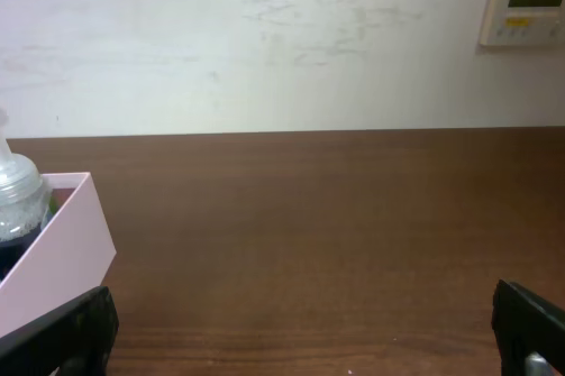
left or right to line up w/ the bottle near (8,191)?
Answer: left
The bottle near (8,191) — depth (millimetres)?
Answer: 250 millimetres
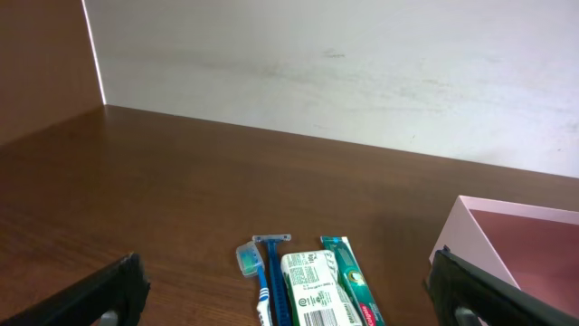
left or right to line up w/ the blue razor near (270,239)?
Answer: left
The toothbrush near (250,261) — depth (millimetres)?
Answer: 312 millimetres
